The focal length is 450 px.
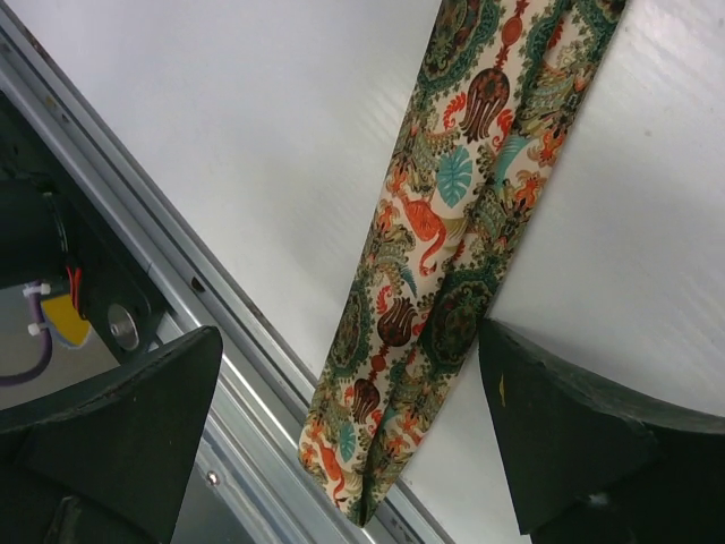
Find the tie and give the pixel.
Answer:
(453,261)

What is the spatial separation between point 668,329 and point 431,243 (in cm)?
6.8

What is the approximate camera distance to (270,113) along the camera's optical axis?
173 mm

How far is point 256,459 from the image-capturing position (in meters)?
0.246

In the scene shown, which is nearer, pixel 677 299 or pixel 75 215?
pixel 677 299

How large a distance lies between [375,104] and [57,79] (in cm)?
21.6

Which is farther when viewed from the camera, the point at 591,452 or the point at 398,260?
the point at 398,260

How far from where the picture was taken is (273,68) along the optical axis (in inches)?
6.51

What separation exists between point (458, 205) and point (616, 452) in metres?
0.079

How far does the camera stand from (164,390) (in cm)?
10.7

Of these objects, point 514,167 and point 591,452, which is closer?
point 591,452

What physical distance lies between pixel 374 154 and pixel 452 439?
0.108 meters

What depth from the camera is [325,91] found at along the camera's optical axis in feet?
0.511

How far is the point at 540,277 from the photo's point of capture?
132mm

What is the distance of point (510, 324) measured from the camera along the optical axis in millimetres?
142

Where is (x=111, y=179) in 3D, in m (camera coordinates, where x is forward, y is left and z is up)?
(0.251, 0.143, 0.054)

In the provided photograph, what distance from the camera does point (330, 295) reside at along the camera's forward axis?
0.595 feet

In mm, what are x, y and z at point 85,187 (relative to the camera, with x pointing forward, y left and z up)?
(257, 162, 51)

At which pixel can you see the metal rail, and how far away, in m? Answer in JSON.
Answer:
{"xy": [241, 379], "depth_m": 0.230}
